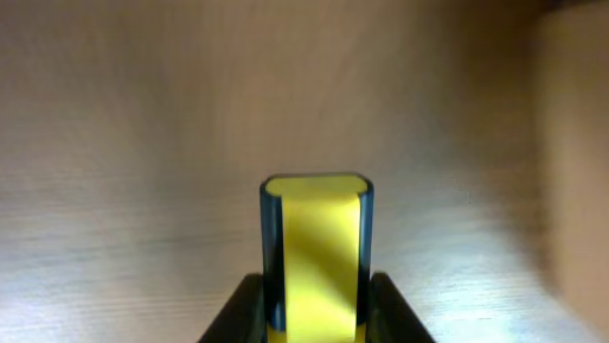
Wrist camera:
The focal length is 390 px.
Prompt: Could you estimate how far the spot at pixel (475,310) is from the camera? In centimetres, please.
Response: The camera is 18 cm from the spot at pixel (475,310).

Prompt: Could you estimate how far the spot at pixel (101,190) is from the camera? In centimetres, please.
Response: The camera is 16 cm from the spot at pixel (101,190).

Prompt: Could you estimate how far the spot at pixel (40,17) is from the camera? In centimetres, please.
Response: The camera is 14 cm from the spot at pixel (40,17).

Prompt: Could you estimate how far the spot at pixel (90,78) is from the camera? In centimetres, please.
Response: The camera is 15 cm from the spot at pixel (90,78).

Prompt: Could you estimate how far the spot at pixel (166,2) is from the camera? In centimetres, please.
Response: The camera is 14 cm from the spot at pixel (166,2).

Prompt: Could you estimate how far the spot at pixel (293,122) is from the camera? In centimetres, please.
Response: The camera is 16 cm from the spot at pixel (293,122).

